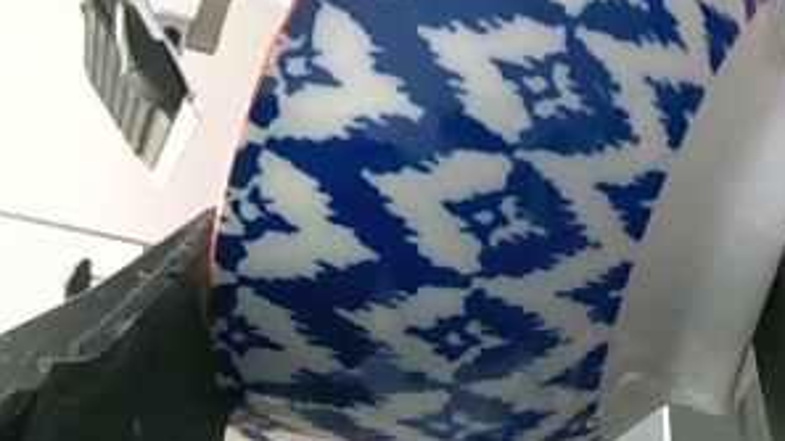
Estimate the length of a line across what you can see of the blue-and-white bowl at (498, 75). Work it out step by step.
True size ≈ 6.4 cm
Opposite edges: (277, 43), (771, 265)
Size in the image = √((771 - 277)² + (265 - 43)²) = 542 px
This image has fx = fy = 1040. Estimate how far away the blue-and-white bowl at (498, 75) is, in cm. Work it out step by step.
Distance from the camera = focal length · true size / size in the image = 1040 · 6.4 / 542 = 12.3 cm
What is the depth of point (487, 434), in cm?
12.4
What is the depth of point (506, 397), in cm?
12.1
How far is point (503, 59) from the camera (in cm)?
11.4
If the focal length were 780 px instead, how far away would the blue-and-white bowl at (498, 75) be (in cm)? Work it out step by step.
Distance from the camera = focal length · true size / size in the image = 780 · 6.4 / 542 = 9.2 cm
